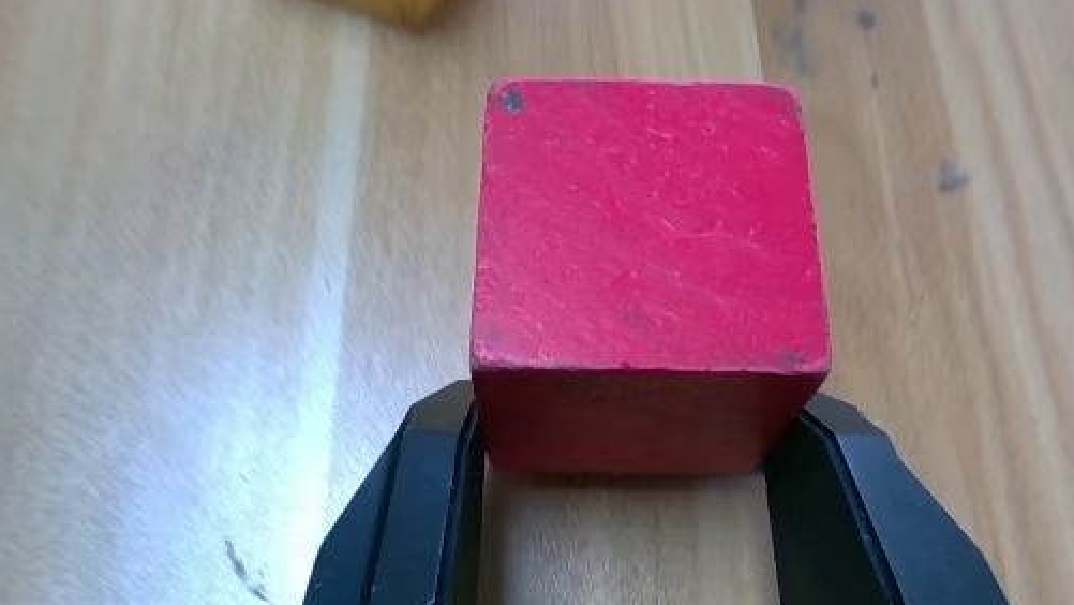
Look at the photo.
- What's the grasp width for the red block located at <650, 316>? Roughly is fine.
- About 4 centimetres.
